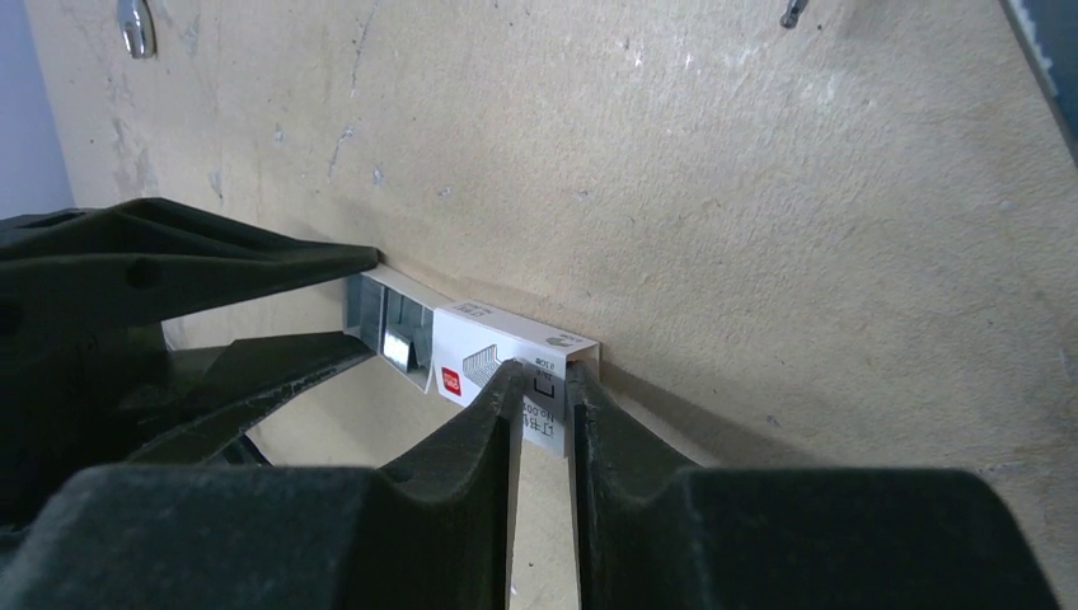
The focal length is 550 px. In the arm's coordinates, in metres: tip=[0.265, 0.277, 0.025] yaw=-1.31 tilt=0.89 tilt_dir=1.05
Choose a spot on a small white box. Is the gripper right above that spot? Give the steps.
Small white box: at (484, 336)
Where the gripper would land: (543, 370)
Error right in the picture ≈ -0.020 m
Error up in the picture ≈ 0.005 m
Picture right, in the arm's axes = (cos(yaw), sin(yaw)) = (cos(-1.31), sin(-1.31)) = (0.258, -0.966)
Picture up, in the arm's axes = (-sin(yaw), cos(yaw)) = (0.966, 0.258)
Move = error right · picture right + error up · picture up = -0.020 · (0.258, -0.966) + 0.005 · (0.966, 0.258) = (0.000, 0.021) m
New position = tip + move = (0.265, 0.277) + (0.000, 0.021) = (0.265, 0.298) m
Length of the move = √(0.000² + 0.021²) = 0.021 m
Lined up (within 0.02 m)? 0.021 ≥ 0.02, so no
